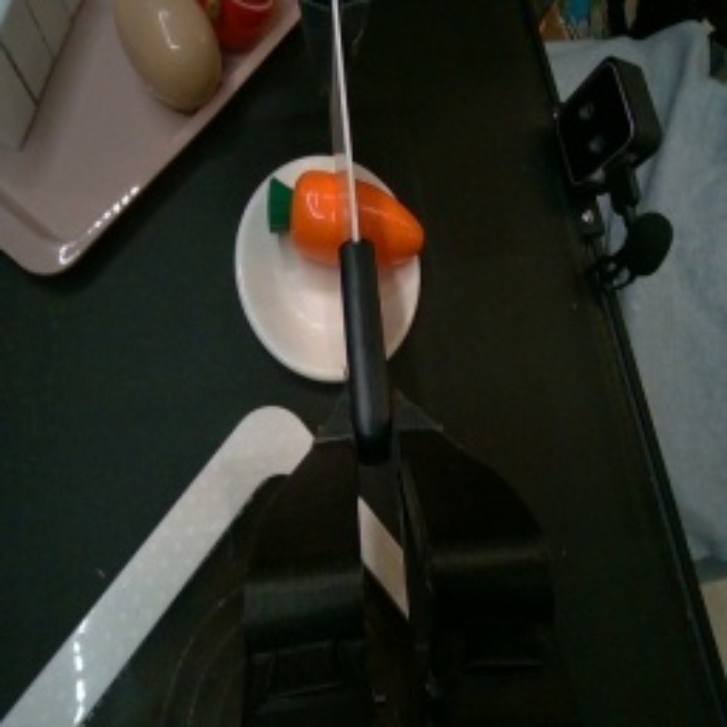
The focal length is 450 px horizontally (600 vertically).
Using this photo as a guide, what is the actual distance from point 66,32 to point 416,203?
202mm

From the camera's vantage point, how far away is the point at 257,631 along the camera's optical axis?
7.3 cm

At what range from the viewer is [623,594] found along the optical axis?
0.790 ft

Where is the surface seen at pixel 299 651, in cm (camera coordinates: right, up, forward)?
(-1.1, -3.6, 7.4)

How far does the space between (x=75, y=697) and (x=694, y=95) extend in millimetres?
699

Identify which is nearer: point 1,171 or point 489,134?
point 1,171

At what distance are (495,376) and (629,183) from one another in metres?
0.130

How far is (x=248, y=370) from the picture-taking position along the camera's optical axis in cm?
22.1

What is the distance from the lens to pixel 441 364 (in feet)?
0.806

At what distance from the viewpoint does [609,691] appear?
227 millimetres

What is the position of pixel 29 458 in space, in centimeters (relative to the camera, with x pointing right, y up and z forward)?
(-14.9, -3.1, 19.5)

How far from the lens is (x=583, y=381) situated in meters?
0.262

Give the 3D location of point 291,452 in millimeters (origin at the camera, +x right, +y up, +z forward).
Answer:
(-32, -28, 191)

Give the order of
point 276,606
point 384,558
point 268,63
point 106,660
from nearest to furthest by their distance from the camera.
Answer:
point 276,606 < point 106,660 < point 384,558 < point 268,63

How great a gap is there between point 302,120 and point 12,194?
14.9 cm

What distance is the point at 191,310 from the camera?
0.727 ft

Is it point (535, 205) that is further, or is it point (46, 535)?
point (535, 205)

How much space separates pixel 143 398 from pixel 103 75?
5.38 inches

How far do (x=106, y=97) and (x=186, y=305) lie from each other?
0.098 meters

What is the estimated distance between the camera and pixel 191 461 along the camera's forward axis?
0.207m

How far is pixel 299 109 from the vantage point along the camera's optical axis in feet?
0.849

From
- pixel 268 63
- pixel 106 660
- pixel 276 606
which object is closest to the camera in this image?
pixel 276 606

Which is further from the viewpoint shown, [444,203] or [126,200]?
[444,203]
